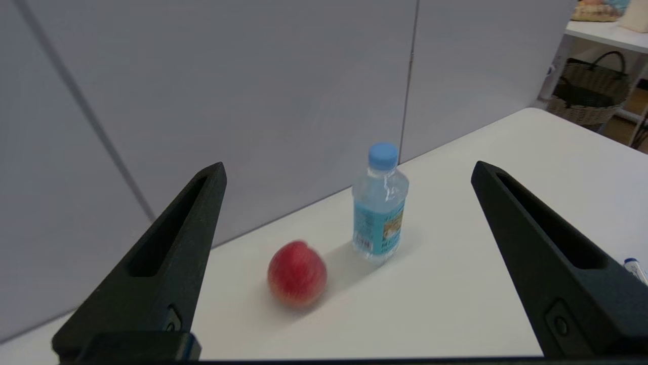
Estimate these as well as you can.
the bottle how wide
In centimeters, please. 6.0 centimeters.
